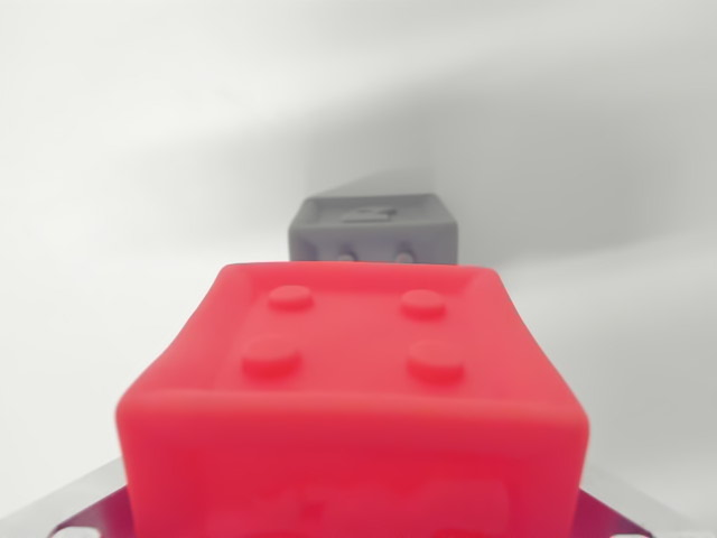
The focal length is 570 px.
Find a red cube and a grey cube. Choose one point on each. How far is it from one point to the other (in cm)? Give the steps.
Red cube: at (258, 430), depth ≈ 6.7 cm
Grey cube: at (401, 229), depth ≈ 18.3 cm
Gap in the image plane ≈ 4.0 cm
Depth gap = 18.3 − 6.7 = 11.6 cm
Total distance = √(gap in the image plane² + depth gap²) = √(4.0² + 11.6²) = 12.3 cm
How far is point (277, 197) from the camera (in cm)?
23.1
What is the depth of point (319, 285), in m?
0.10
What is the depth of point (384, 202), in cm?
22.6
